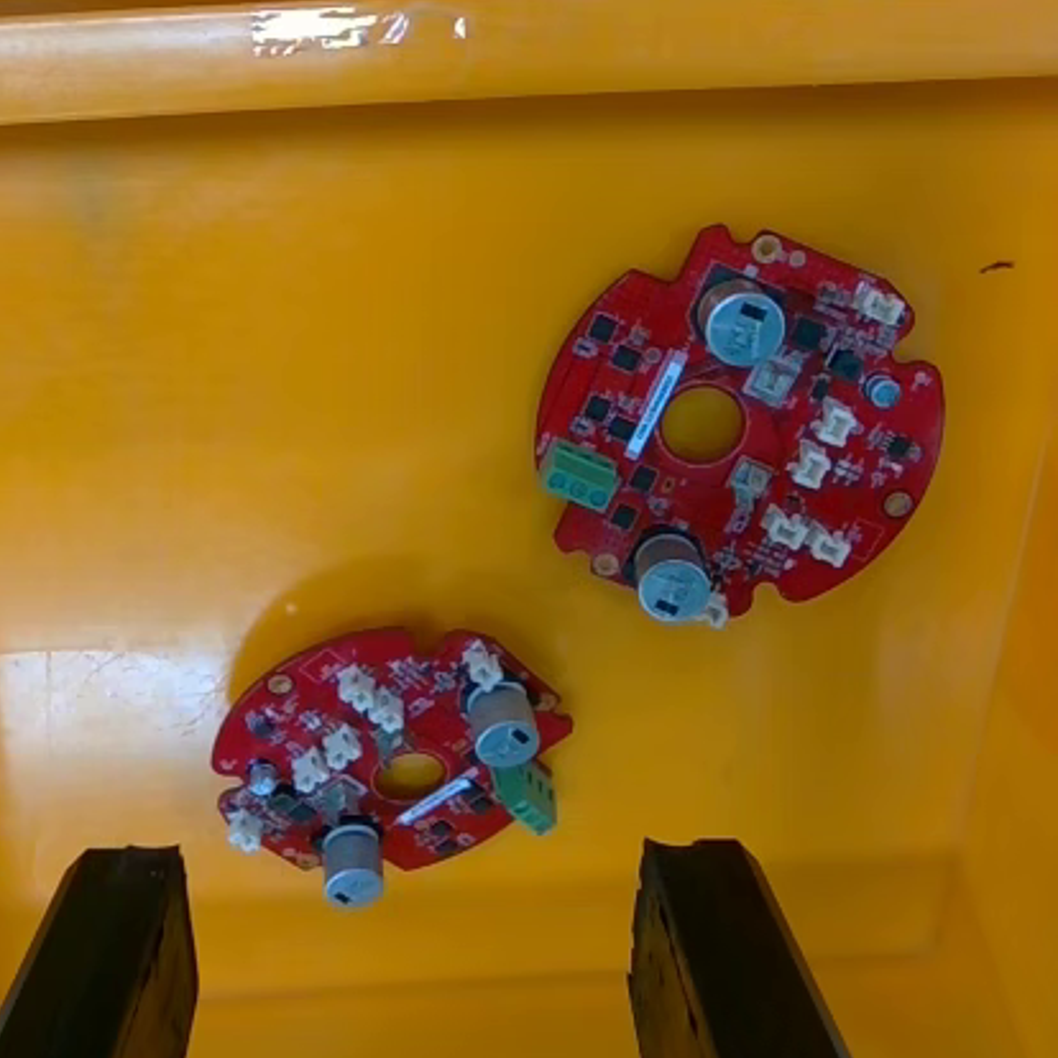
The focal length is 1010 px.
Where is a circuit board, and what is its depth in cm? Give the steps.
Pixel: (834, 445)
Edges: (563, 349), (919, 505)
Span in pixels = sqrt((919 - 563)**2 + (505 - 349)**2) = 389 px
Actual span ~ 9.1 cm
Depth = focal length * actual span / span in pixels = 1010 * 9.1 / 389 = 23.6 cm
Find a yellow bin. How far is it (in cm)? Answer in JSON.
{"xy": [208, 198], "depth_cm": 21.7}
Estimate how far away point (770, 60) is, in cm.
14.8
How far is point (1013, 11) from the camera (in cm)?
14.6
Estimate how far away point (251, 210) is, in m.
0.22
